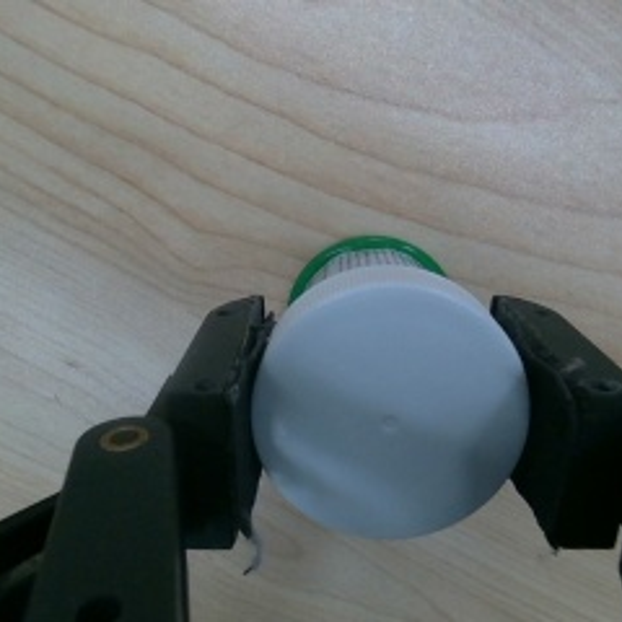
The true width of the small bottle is 41 millimeters.
